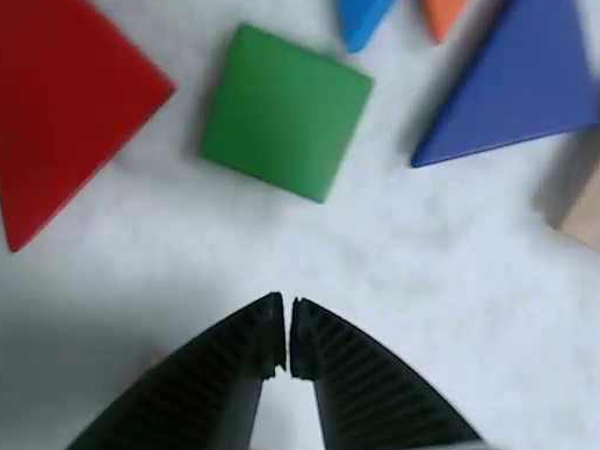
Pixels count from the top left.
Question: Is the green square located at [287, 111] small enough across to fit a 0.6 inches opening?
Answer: No

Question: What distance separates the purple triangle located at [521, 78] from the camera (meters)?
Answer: 0.13 meters

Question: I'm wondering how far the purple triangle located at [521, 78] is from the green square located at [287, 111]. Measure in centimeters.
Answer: 6 centimeters

